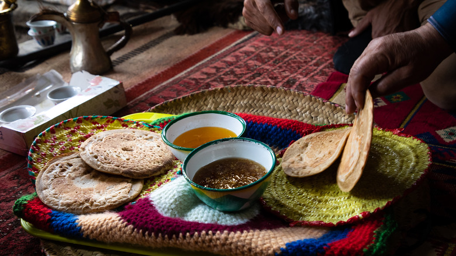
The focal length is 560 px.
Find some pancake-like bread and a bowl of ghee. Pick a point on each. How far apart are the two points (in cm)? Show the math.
Pancake-like bread: at (82, 186), depth: about 80.4 cm
Bowl of ghee: at (200, 130), depth: about 91.7 cm
Difference across the image: about 18.1 cm
Depth difference = 91.7 - 80.4 = 11.3 cm
Straight-line distance = sqrt(difference across the image^2 + depth difference^2) = sqrt(18.1^2 + 11.3^2) = 21.3 cm
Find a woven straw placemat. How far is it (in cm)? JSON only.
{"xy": [259, 104], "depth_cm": 105.6}
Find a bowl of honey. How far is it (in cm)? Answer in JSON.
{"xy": [229, 172], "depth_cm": 78.3}
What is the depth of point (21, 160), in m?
1.079
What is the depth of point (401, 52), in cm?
81.6
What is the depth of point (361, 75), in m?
0.782
